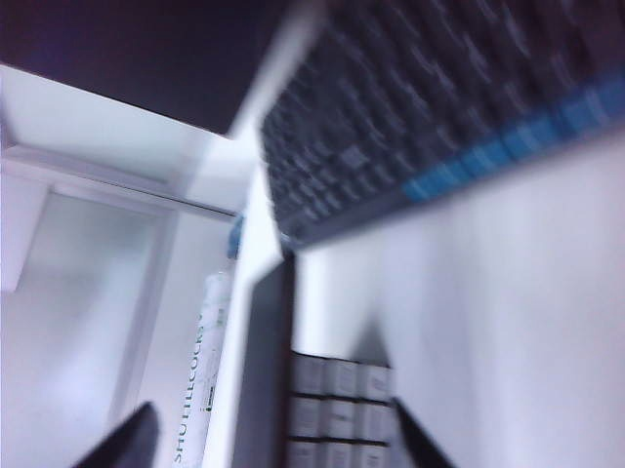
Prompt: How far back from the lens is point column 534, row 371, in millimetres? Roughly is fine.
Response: 163 mm

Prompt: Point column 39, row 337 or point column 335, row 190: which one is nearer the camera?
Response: Point column 335, row 190

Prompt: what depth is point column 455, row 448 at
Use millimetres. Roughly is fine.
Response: 191 mm

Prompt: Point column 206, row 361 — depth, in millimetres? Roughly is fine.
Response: 641 mm

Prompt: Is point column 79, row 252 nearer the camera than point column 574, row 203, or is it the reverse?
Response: Point column 574, row 203

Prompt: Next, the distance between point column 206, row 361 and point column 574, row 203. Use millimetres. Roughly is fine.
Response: 577 mm

